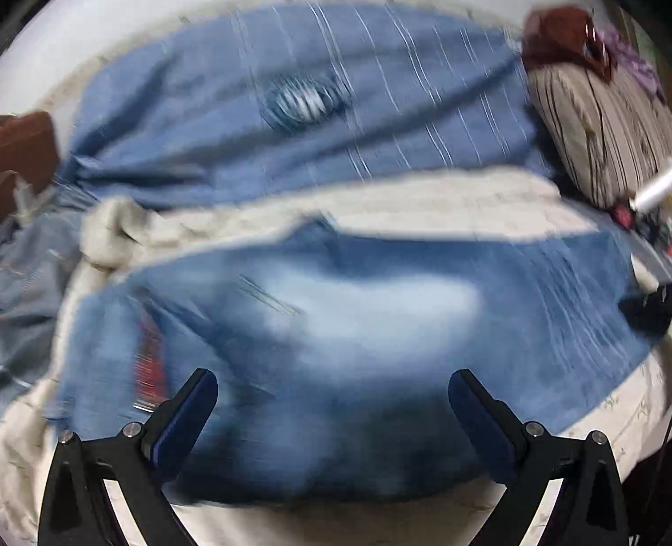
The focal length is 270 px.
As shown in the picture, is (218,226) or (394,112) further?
(394,112)

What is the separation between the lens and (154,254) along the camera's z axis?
12.07 inches

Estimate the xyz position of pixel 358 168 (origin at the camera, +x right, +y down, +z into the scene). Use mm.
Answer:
(35, -167, 414)

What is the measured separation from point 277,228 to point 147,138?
35.0 centimetres

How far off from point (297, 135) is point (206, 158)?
154 mm

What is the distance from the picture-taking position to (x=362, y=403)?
0.388 feet

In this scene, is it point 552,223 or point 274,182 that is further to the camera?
point 274,182

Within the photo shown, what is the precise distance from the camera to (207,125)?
1.239 feet

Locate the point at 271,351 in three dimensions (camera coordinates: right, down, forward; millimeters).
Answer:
(-35, 42, 142)

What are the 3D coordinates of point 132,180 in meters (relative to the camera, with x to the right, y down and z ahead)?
(-0.350, -0.169, 0.358)

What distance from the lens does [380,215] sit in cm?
30.2

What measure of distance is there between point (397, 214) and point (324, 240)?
0.391 ft

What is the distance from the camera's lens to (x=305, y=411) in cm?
11.6

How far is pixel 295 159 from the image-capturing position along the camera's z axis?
1.342 feet

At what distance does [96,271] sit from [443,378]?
393 mm

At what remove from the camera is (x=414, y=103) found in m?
0.404

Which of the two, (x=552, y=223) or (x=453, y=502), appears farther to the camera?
(x=552, y=223)

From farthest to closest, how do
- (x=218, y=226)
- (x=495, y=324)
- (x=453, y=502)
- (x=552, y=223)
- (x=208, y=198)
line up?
(x=208, y=198) → (x=218, y=226) → (x=552, y=223) → (x=495, y=324) → (x=453, y=502)

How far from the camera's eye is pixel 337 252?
0.214 metres

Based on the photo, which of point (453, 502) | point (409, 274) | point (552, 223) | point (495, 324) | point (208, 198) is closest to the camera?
point (453, 502)

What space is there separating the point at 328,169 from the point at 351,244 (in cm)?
23.4

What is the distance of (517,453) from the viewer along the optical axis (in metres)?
0.051

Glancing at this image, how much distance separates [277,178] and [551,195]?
0.454 meters
